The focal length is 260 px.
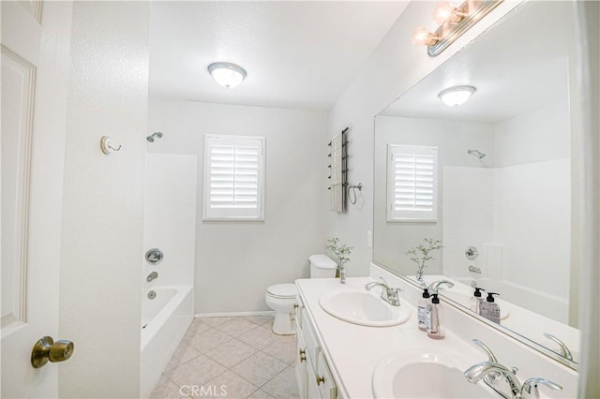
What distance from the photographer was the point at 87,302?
3.32ft

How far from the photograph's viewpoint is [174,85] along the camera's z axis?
8.43 feet

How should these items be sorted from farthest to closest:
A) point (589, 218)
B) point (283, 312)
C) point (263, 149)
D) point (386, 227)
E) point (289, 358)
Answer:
point (263, 149) → point (283, 312) → point (289, 358) → point (386, 227) → point (589, 218)

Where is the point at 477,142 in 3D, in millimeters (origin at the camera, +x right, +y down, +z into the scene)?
(744, -238, 1079)

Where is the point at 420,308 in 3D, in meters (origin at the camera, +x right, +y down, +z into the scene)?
(0.53, 0.48, 1.13)

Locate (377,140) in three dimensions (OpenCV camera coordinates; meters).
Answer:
(0.55, -0.41, 1.82)

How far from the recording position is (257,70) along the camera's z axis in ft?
7.50

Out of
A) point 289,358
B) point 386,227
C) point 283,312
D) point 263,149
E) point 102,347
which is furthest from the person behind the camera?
point 263,149

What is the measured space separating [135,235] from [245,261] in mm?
1790

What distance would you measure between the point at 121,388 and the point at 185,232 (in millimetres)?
1816

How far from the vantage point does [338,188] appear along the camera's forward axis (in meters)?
2.55

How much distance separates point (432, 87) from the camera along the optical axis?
131 cm

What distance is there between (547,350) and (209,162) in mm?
2976

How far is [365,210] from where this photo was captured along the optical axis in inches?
81.0

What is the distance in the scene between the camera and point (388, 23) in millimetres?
1664

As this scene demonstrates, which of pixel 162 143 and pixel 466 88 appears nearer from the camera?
pixel 466 88

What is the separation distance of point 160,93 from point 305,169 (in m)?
1.78

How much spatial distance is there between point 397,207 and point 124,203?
60.1 inches

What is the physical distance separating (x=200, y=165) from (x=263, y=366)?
2.14 meters

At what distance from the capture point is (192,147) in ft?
9.71

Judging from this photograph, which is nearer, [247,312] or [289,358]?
[289,358]

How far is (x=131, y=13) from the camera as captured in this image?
1284 mm
